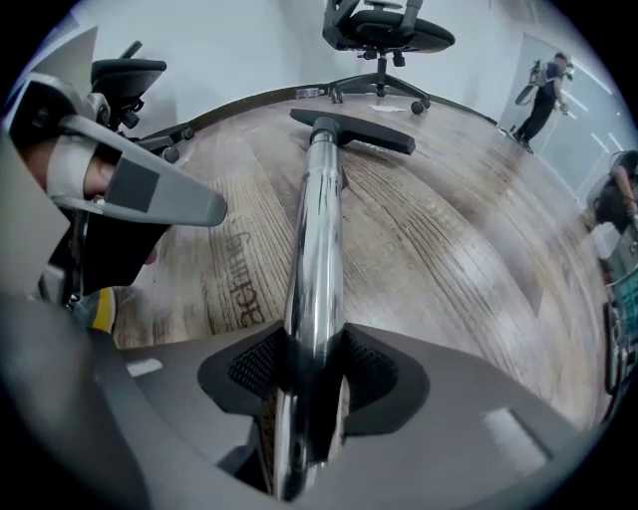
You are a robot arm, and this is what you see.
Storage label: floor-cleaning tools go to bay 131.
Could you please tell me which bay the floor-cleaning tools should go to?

The floor-cleaning tools should go to bay 131.

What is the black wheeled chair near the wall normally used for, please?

It is normally used for sitting on, for example while working at a desk.

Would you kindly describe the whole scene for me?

A gripper is holding a shiny metal tube with a dark, flat head at its far end, above a wood-patterned floor. Black office chairs stand near a pale wall, and a person in dark clothing is standing in the background on the right. Part of another person can be seen at the right edge, and part of a hand shows inside a grey device on the left.

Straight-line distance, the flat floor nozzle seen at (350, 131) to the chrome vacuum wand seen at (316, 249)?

About 0.215m

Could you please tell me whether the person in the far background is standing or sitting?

Standing up

